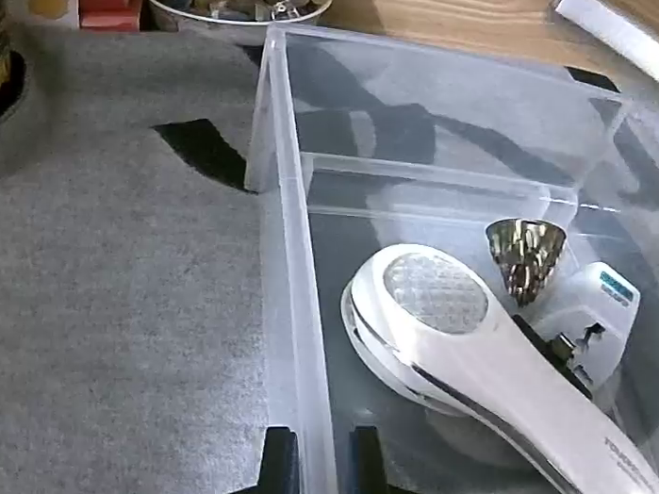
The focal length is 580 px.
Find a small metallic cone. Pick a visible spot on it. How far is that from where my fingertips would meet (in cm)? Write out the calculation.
Where the fingertips would meet: pixel (327, 454), depth: about 13.1 cm
Small metallic cone: pixel (524, 246), depth: about 22.1 cm
Forward = object depth - fingertip depth = 22.1 - 13.1 = 9.0 cm
Right of the fingertips: about 7.8 cm
Down from the fingertips: about -5.7 cm
Distance = sqrt(forward^2 + right^2 + down^2) = sqrt(9.0^2 + 7.8^2 + (-5.7)^2) = 13.2 cm
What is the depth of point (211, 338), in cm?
19.6
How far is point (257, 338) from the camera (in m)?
0.201
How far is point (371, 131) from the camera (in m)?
0.227
